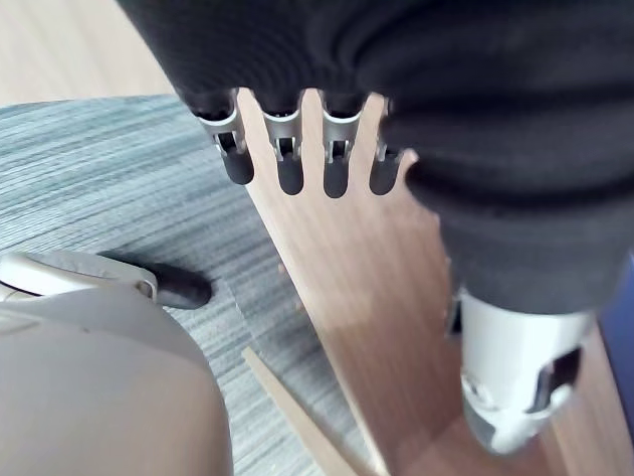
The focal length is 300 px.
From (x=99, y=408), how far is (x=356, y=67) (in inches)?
6.60

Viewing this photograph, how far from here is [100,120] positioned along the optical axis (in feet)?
1.75

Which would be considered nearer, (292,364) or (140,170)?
(140,170)

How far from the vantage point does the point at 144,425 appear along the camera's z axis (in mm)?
139

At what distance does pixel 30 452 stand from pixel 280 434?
57.6 centimetres

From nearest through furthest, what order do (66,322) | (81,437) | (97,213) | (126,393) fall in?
1. (81,437)
2. (126,393)
3. (66,322)
4. (97,213)

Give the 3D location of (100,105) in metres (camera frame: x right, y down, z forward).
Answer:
(-0.367, -0.225, 0.537)

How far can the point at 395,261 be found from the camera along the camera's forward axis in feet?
2.14

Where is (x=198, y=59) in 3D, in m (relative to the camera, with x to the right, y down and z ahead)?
(-0.025, -0.038, 0.068)

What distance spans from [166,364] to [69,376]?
0.140ft

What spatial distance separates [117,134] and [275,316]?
0.43 m

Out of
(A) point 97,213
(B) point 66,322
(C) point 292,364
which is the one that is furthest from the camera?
(C) point 292,364

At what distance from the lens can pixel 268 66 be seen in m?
0.07

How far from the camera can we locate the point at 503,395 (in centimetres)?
7.0

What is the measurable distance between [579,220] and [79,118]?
67.3cm

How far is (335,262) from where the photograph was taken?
23.78 inches

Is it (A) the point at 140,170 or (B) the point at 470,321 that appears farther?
(A) the point at 140,170

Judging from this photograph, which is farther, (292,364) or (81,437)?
(292,364)

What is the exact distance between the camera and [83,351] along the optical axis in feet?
0.53

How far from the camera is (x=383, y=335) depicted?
63.1cm

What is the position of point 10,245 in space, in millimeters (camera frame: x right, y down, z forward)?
(-464, 11, 471)

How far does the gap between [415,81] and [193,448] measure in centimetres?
17.7

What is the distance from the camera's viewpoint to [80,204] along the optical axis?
51.1 cm
